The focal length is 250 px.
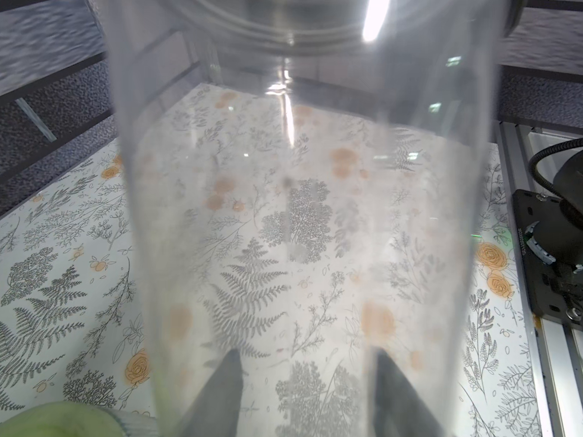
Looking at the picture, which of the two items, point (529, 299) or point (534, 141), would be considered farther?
point (534, 141)

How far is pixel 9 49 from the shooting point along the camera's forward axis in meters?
0.391

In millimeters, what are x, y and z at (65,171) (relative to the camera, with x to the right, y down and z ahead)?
(-418, -82, 486)

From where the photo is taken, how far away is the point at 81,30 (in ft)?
1.518

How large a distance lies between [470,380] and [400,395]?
0.829ft

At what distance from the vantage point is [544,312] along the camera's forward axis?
272mm

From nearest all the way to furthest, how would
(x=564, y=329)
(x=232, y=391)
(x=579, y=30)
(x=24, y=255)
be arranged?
(x=232, y=391)
(x=564, y=329)
(x=24, y=255)
(x=579, y=30)

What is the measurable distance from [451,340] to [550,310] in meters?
0.122

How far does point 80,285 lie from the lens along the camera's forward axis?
12.85 inches

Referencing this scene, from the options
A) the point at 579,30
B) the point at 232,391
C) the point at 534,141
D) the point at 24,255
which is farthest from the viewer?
the point at 534,141

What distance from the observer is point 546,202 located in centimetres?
36.5

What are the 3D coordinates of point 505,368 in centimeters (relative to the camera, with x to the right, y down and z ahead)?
(22.0, 14.4, 24.8)

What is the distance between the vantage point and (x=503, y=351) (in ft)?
0.845

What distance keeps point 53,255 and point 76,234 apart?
0.114 ft

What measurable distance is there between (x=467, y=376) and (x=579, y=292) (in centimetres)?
17.2

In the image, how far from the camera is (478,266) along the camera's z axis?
316 mm

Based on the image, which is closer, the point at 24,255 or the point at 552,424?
the point at 552,424

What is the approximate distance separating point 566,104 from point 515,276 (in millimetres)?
398

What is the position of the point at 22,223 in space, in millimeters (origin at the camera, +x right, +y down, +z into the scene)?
(-396, 7, 390)

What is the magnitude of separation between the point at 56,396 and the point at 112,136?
1.512 feet

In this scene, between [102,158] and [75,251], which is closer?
[75,251]

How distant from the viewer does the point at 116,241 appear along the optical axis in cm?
36.6

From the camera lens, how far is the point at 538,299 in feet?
0.919
